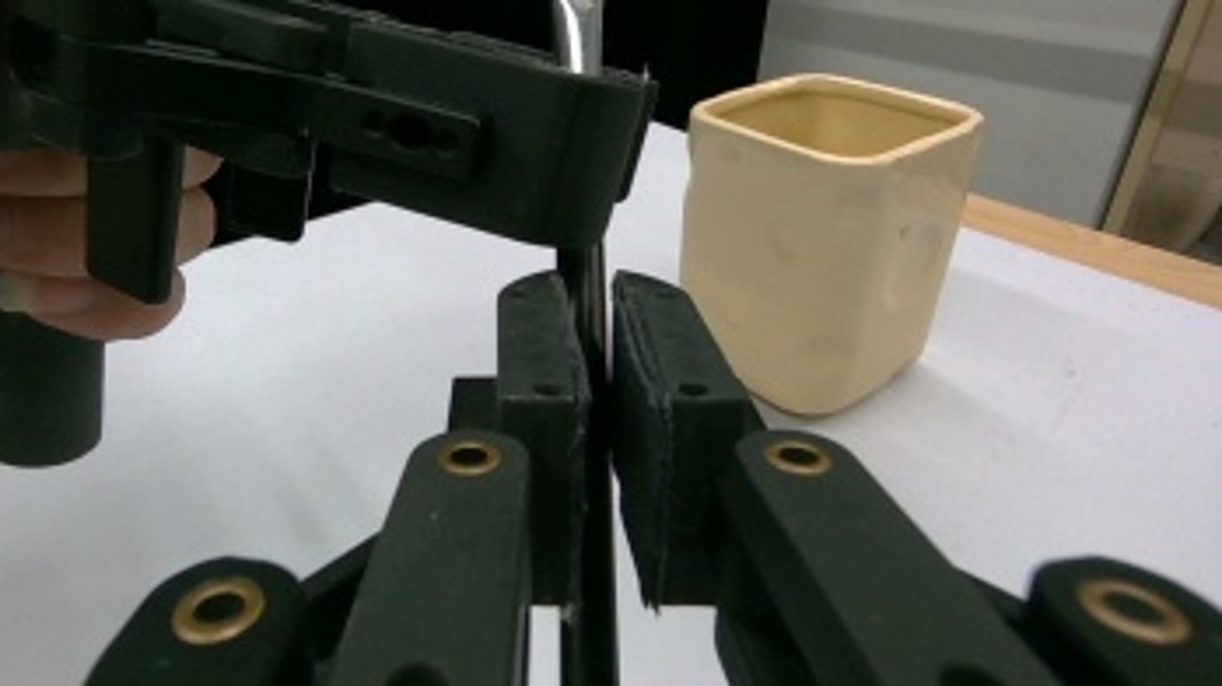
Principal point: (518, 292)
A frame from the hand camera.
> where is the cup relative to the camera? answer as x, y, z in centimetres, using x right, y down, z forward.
(10.2, -1.7, 25.1)
